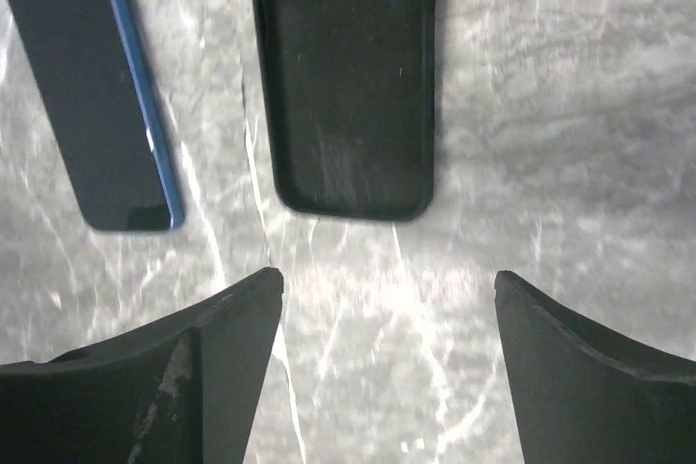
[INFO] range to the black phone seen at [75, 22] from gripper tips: 0.209 m
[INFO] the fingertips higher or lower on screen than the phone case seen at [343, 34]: lower
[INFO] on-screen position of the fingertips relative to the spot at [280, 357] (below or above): above
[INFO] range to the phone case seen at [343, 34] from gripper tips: 0.106 m
